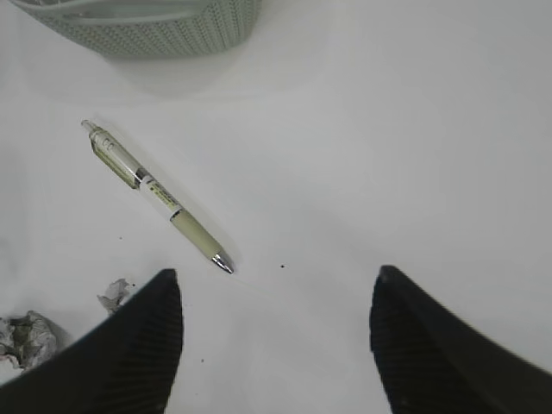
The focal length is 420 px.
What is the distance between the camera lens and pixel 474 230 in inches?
11.16

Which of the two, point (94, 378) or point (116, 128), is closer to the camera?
point (94, 378)

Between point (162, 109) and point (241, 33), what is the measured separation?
7.8 centimetres

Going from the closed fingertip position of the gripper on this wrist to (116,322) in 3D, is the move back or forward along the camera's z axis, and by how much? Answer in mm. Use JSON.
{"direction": "back", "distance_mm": 33}

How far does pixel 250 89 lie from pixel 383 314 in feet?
0.740

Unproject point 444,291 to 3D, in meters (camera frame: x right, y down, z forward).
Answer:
(0.109, 0.066, 0.279)

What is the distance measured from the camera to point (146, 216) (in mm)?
293

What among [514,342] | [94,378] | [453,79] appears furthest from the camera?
[453,79]

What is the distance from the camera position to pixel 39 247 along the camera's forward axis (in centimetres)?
29.3

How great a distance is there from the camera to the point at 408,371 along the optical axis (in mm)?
93

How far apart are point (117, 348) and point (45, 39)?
0.307 metres

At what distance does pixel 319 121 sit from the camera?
29.8 cm

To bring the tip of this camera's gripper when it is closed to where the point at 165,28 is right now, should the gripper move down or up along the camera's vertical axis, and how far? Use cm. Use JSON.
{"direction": "up", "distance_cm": 11.8}

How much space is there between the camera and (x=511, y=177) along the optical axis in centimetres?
28.7

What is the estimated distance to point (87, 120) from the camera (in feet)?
0.991

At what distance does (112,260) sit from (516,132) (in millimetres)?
288

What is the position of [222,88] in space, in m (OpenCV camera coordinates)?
(-0.039, -0.074, 0.303)

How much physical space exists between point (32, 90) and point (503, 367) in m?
0.336

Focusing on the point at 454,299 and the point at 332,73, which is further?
the point at 332,73

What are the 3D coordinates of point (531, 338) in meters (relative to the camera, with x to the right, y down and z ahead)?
(0.163, 0.095, 0.274)

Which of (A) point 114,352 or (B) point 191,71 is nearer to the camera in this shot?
(A) point 114,352

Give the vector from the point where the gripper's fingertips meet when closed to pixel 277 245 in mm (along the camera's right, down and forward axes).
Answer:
(1, 11, 166)

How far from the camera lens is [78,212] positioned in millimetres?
295

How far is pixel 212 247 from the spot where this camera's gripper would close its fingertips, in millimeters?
164

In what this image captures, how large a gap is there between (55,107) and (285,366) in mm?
241

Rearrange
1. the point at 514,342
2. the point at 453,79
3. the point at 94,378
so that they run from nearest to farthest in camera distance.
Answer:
the point at 94,378
the point at 514,342
the point at 453,79

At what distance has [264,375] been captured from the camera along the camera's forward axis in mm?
277
